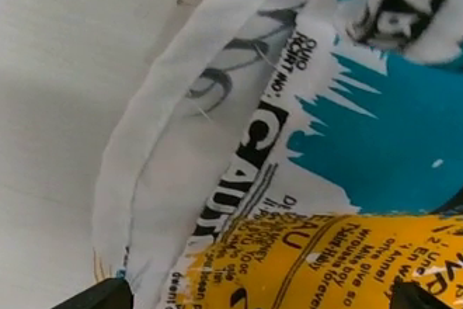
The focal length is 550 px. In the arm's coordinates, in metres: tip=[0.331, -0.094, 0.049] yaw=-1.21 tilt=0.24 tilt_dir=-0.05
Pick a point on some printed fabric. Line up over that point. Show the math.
Printed fabric: pixel (330, 267)
Spot straight below the gripper: (252, 242)
Offset right in the picture: about 0.024 m
Offset up in the picture: about -0.010 m
Picture right, in the arm's axes = (cos(yaw), sin(yaw)) = (cos(-1.21), sin(-1.21)) = (0.353, -0.936)
Picture up, in the arm's axes = (-sin(yaw), cos(yaw)) = (0.936, 0.353)
Move = offset right * picture right + offset up * picture up = 0.024 * (0.353, -0.936) + (-0.010) * (0.936, 0.353) = (-0.001, -0.026) m
Goal = tip + move = (0.331, -0.094) + (-0.001, -0.026) = (0.330, -0.120) m
Distance to move = sqrt((-0.001)^2 + (-0.026)^2) = 0.026 m
Lined up already (within 0.02 m)? 0.026 >= 0.02, so no
